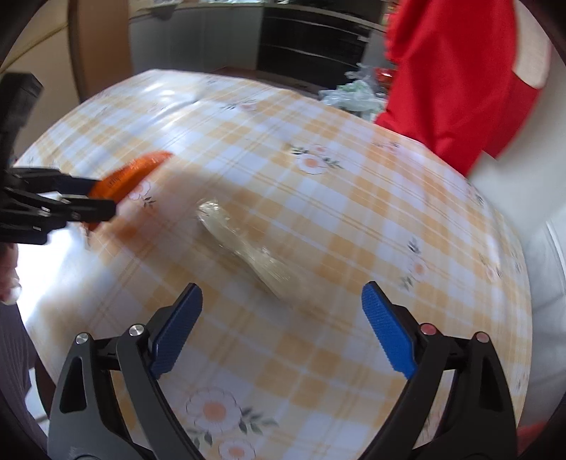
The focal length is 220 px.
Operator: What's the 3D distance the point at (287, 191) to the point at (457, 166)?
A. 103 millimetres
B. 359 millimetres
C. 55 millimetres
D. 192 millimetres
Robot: B. 359 millimetres
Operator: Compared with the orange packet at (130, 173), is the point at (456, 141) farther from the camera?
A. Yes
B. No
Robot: A. Yes
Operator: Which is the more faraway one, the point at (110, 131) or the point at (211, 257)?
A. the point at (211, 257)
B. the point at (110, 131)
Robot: B. the point at (110, 131)
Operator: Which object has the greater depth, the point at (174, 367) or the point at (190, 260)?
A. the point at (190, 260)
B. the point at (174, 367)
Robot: A. the point at (190, 260)
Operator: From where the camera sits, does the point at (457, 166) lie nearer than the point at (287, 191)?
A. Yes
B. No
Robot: B. No
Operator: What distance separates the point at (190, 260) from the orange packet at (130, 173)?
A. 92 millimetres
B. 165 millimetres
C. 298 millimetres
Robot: A. 92 millimetres
